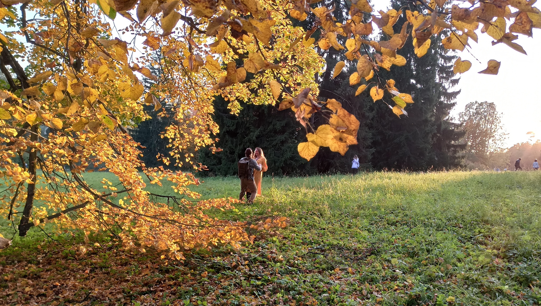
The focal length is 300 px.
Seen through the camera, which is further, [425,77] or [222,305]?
[425,77]

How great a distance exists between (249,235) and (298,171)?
12619 mm

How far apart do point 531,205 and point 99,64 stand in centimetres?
794

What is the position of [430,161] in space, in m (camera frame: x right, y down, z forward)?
(11.91, 0.66, 22.30)

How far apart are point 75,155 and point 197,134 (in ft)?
6.53

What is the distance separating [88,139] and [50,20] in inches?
69.0

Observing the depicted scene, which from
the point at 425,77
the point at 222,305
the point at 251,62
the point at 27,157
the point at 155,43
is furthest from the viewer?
the point at 425,77

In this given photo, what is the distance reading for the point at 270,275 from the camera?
3.93m

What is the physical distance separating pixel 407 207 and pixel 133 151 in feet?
18.8

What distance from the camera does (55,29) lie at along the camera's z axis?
4312 millimetres

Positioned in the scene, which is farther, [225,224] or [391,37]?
[225,224]

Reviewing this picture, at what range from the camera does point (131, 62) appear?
250cm

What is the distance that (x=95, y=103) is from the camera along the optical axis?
254 centimetres

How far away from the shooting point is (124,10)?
846 millimetres

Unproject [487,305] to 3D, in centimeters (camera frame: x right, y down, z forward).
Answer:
(208, 146, 287)

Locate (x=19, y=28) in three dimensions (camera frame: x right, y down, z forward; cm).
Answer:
(-387, -192, 461)

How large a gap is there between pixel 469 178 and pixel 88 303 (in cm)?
1193

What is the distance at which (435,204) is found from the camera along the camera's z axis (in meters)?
6.74

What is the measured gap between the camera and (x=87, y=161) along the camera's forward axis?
4500 mm

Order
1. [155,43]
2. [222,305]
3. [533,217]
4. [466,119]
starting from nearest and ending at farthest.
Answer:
1. [155,43]
2. [222,305]
3. [533,217]
4. [466,119]

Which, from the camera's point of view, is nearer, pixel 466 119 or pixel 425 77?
pixel 425 77

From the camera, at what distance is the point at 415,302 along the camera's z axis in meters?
3.04

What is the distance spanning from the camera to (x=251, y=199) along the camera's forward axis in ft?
26.7
